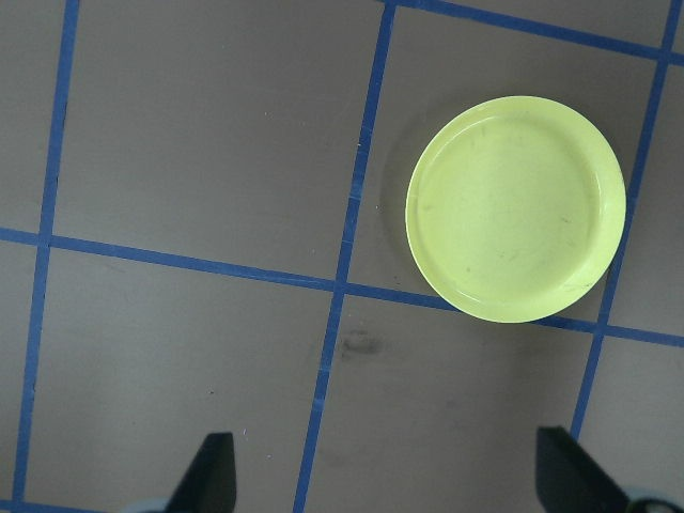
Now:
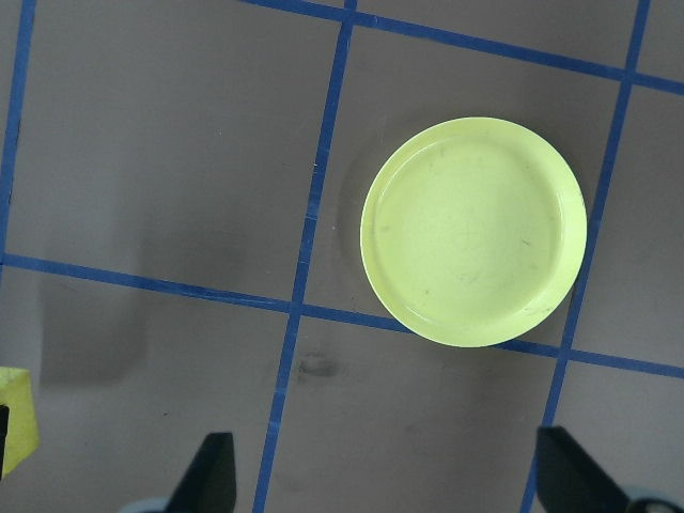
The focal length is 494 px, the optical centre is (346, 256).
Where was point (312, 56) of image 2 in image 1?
[356, 36]
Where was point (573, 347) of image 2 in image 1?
[609, 323]
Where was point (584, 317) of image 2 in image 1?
[620, 293]
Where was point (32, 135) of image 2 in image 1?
[79, 117]
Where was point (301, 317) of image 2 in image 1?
[345, 296]
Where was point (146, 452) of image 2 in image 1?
[193, 430]
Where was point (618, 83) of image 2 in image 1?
[654, 63]
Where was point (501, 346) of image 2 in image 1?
[540, 322]
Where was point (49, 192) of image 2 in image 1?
[96, 174]
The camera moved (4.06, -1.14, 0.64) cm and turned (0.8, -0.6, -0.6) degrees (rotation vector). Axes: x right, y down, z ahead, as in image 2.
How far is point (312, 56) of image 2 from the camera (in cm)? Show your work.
In image 1: (356, 36)
Lens distortion: small
With the camera's turn undone = (356, 36) rotated by (-0.8, 0.6, 0.6) degrees = (363, 44)
Shift in x = 363 - 312 = 51 px
Pixels from centre = 363 - 346 = 17 px
Depth = (focal length * move right - pixels from centre * move ahead) / shift = (494 * 4.06 - 17 * 0.64) / 51 = (2005.64 - 10.88) / 51 = 1994.76 / 51 = 39.1 cm
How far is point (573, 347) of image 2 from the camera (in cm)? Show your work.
In image 1: (609, 323)
Lens distortion: small
With the camera's turn undone = (609, 323) rotated by (-0.8, 0.6, 0.6) degrees = (615, 333)
Shift in x = 615 - 573 = 42 px
Pixels from centre = 615 - 346 = 269 px
Depth = (focal length * move right - pixels from centre * move ahead) / shift = (494 * 4.06 - 269 * 0.64) / 42 = (2005.64 - 172.16) / 42 = 1833.48 / 42 = 43.7 cm
